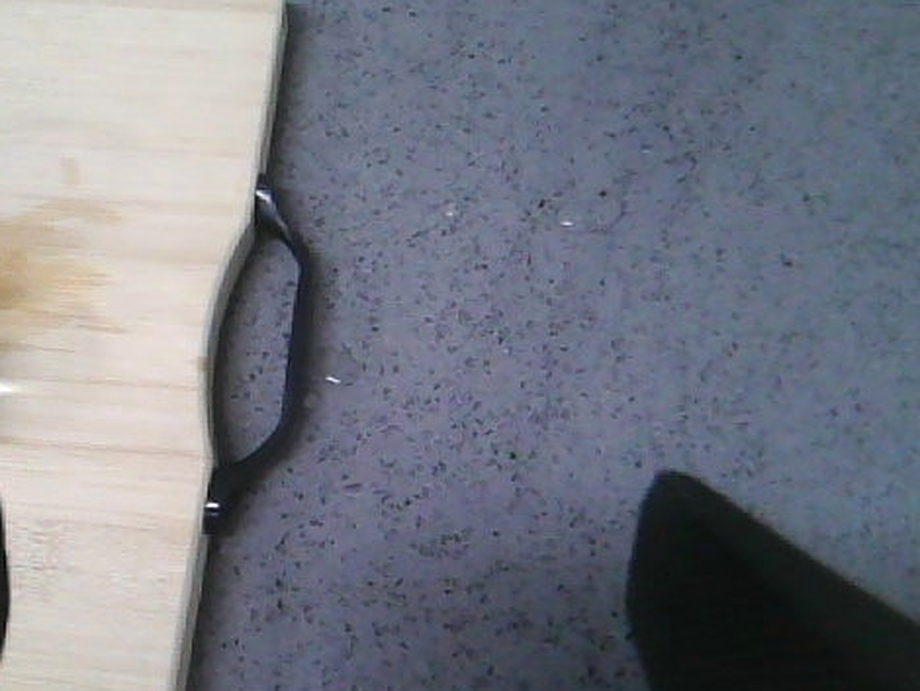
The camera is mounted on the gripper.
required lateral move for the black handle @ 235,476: left
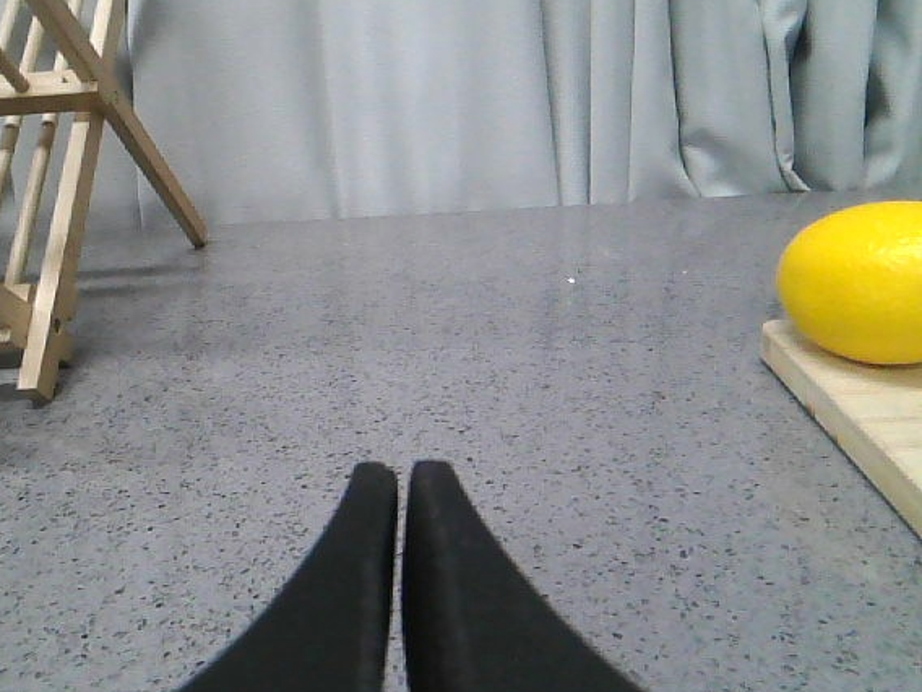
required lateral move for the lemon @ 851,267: right
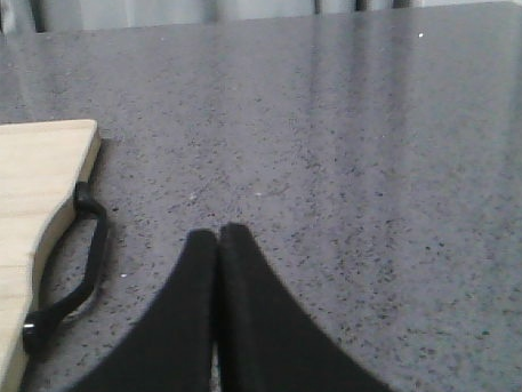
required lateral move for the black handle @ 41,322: left
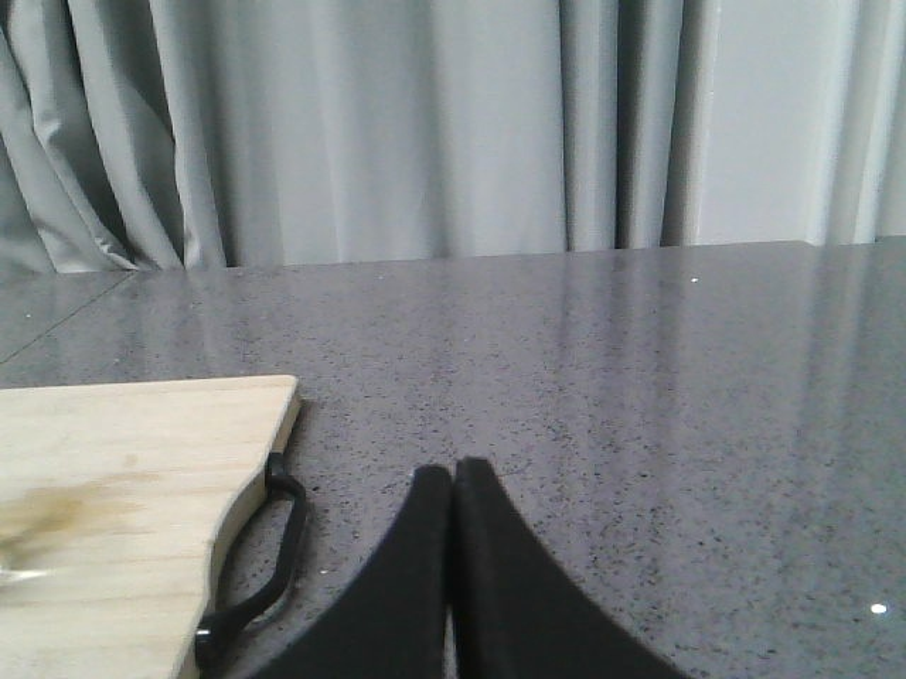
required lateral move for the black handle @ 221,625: left
